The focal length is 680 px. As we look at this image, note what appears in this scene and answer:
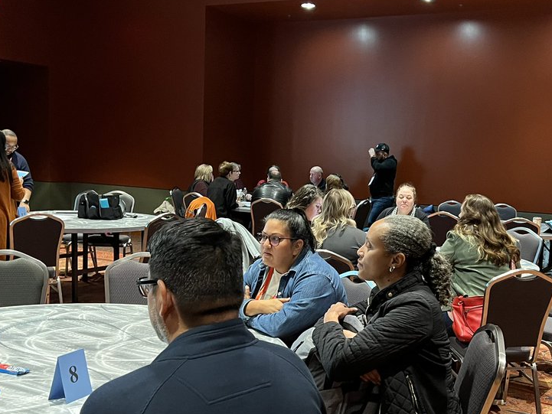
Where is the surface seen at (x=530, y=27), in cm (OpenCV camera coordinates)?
(373, -264, 981)

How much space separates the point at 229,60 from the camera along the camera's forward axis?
11.8m

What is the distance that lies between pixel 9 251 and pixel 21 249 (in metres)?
2.10

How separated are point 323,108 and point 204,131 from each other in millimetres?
2057

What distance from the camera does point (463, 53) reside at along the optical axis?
10.4 metres

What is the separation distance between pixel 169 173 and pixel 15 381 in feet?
32.0

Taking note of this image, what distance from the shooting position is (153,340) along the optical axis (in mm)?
2550

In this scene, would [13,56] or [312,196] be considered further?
[13,56]

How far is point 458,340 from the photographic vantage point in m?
3.70

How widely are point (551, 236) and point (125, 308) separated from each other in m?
5.02

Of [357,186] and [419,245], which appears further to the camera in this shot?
[357,186]

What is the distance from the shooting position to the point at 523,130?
9.92 m

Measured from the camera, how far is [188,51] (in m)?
11.4

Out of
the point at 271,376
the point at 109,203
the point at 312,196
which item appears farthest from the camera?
the point at 109,203

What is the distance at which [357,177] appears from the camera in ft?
37.4

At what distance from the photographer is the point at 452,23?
411 inches

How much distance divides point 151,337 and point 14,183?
3710 mm

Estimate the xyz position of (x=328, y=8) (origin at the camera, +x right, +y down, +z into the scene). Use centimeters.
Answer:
(84, -312, 1079)

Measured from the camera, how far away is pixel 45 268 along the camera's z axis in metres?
3.56

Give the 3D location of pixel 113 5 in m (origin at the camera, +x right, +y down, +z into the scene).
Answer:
(-2.76, -3.45, 12.16)

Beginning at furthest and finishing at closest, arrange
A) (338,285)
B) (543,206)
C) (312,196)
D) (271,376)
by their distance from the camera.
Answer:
(543,206)
(312,196)
(338,285)
(271,376)

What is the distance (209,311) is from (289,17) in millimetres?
10951
